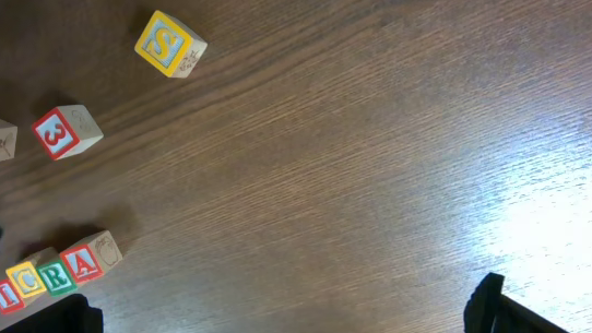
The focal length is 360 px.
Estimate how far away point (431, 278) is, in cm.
27.8
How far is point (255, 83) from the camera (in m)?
0.257
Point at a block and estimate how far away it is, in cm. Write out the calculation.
Pixel: (169, 46)
Endpoints: (155, 67), (184, 25)
Span in the image = √((184 - 155)² + (67 - 25)²) = 51 px
Actual span ≈ 3.2 cm
Depth = focal length · actual span / span in the image = 360 · 3.2 / 51 = 22.6 cm
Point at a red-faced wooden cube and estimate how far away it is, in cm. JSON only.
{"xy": [3, 296], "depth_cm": 31.3}
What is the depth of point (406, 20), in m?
0.231
